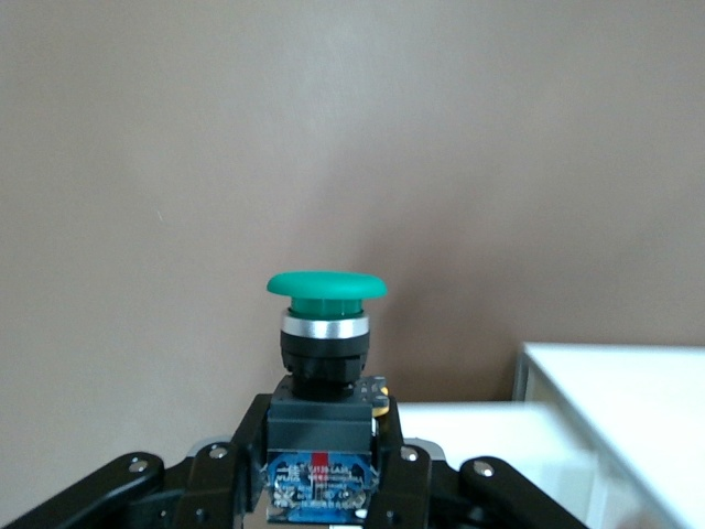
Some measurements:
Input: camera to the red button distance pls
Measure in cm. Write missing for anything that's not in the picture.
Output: missing
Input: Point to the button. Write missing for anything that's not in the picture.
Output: x=325, y=290
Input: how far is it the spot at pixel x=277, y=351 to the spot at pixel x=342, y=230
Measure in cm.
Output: 12.5 centimeters
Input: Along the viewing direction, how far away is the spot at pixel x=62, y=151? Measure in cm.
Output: 34.2 centimeters
